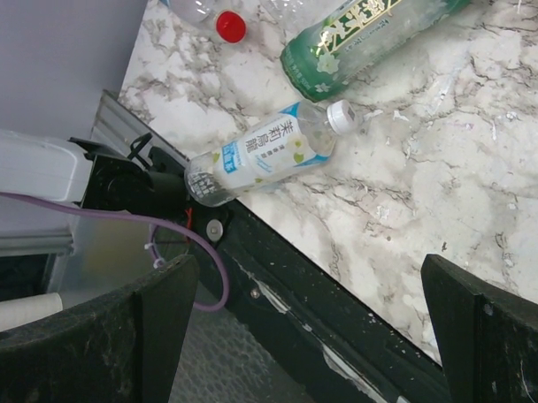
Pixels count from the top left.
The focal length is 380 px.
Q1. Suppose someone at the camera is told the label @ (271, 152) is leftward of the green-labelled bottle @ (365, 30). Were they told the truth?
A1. Yes

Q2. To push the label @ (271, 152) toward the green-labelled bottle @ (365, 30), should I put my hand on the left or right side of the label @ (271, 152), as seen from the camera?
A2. Left

